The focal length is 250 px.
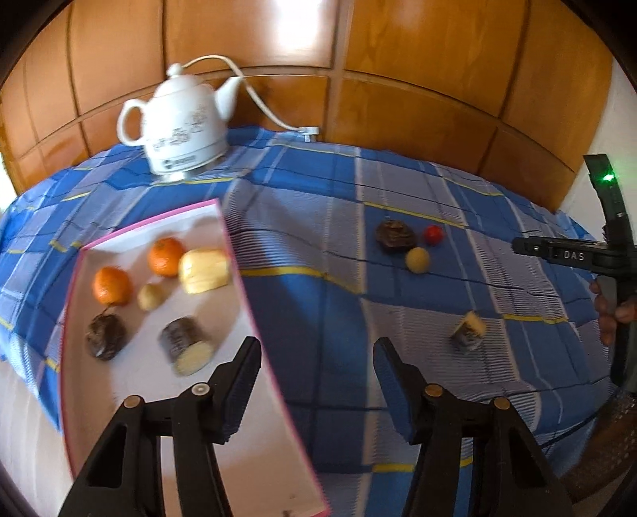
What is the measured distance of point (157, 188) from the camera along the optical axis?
12.49 inches

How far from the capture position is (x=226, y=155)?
38.6 centimetres

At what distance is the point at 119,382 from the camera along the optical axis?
0.463 feet

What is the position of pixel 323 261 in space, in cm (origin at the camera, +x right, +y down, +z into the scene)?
(0.6, -1.6, 24.3)

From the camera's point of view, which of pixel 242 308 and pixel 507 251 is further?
pixel 507 251

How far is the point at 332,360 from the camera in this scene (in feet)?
0.575

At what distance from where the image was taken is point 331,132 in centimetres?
46.4

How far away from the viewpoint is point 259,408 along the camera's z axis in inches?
5.95

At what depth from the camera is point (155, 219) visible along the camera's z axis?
8.97 inches

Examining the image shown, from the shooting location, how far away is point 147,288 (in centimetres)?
17.7

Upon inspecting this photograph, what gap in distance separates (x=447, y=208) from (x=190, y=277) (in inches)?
14.81

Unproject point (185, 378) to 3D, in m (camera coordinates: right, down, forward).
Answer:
(-0.100, 0.077, 0.156)

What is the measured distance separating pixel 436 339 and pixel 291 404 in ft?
0.460

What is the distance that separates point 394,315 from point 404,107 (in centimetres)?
44.4

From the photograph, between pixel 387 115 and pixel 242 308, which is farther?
pixel 387 115

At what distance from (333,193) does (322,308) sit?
0.199 m

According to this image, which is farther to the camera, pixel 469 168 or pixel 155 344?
pixel 469 168

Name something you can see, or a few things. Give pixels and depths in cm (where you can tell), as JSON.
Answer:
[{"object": "pink-rimmed white tray", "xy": [221, 306], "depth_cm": 19.8}, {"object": "pale yellow fruit", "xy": [204, 271], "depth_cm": 19.4}, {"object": "dark round fruit", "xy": [106, 336]}, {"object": "white teapot-style kettle", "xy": [185, 127], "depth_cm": 27.6}]
